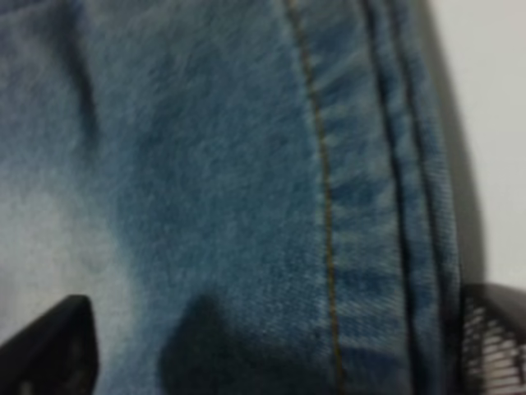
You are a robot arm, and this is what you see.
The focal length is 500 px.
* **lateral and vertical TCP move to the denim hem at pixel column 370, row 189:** Right 0.02 meters and up 0.03 meters.
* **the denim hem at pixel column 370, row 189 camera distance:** 0.11 meters.
